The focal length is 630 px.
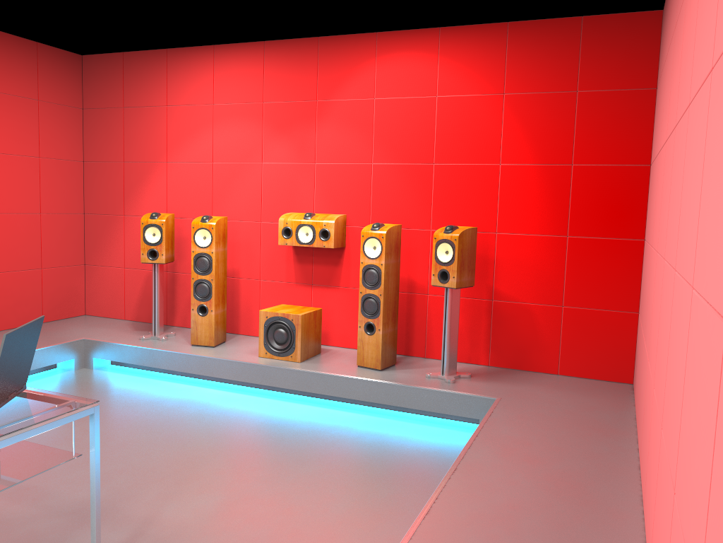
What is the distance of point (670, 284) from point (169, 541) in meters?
2.19

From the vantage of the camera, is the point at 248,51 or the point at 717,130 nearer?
the point at 717,130

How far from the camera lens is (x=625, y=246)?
4.28m

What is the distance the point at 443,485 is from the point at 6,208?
14.9ft

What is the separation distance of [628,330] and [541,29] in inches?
85.7

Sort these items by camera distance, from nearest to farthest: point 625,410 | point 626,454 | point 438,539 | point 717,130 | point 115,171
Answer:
point 717,130 → point 438,539 → point 626,454 → point 625,410 → point 115,171

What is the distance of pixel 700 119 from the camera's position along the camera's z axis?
1576 mm

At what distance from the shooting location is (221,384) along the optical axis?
4.88 m

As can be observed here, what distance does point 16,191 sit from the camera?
5.41 m

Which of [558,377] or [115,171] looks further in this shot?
[115,171]

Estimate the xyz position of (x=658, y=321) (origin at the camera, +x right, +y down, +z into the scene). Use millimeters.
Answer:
(1169, 196, 2466)

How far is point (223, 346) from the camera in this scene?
5081 mm

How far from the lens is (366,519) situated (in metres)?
2.85

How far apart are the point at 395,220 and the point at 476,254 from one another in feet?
2.27

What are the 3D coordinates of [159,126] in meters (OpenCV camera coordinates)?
(-1.83, -1.32, 5.67)

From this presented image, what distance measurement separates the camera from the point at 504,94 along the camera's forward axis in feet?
14.8

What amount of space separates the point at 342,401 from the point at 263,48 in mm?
2957

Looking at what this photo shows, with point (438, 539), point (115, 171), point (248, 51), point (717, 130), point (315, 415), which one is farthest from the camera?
point (115, 171)

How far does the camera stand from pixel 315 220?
16.1 feet

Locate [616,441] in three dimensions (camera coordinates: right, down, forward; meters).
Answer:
(1.32, 0.88, 3.24)

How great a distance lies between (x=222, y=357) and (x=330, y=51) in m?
2.54

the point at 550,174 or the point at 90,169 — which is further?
the point at 90,169

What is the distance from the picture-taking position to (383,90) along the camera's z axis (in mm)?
4843
